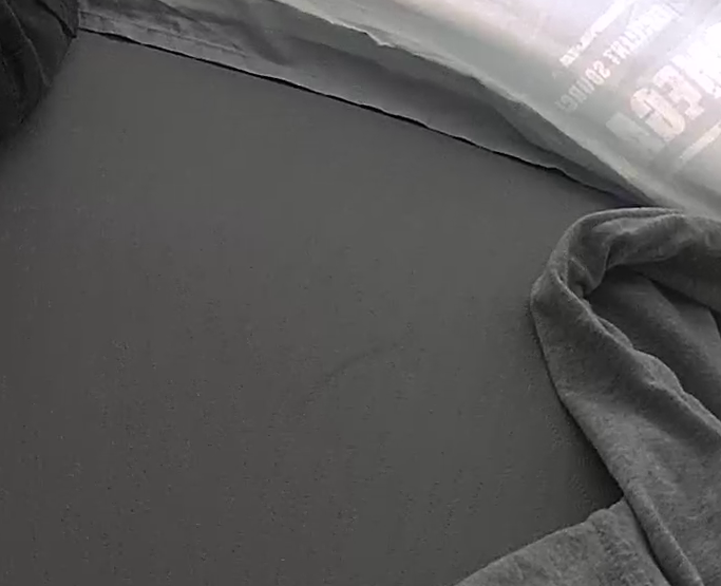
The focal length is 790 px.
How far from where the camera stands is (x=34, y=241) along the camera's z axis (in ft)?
0.910

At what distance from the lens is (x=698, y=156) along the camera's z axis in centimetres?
36.7

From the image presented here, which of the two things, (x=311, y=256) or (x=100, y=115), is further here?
(x=100, y=115)

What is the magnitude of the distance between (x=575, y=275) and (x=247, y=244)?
0.123m

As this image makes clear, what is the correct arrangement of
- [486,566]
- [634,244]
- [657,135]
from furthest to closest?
[657,135], [634,244], [486,566]

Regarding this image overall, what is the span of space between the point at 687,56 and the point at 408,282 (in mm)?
179

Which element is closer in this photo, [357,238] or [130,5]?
[357,238]

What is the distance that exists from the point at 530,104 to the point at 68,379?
24.7 centimetres

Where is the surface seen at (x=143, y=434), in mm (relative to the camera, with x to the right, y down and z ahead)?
(-65, 40, 225)

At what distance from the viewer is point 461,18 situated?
383 millimetres

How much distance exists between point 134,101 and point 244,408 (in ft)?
0.612

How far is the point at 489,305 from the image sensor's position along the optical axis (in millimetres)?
293

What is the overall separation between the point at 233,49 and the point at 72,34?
0.275ft

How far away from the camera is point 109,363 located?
0.242m

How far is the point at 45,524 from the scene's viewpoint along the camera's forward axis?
0.198 m

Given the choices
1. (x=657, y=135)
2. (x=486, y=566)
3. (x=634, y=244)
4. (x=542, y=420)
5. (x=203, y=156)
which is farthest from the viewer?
(x=657, y=135)

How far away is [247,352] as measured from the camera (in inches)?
10.06

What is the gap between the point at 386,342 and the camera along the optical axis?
10.62 inches

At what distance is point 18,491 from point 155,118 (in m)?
0.195

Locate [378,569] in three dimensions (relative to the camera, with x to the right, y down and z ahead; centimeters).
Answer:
(0.4, 7.5, 20.6)

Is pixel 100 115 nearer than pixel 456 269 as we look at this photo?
No

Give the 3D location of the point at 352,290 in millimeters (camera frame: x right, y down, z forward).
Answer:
(-3, -1, 285)

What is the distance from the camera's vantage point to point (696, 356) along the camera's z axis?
271 millimetres
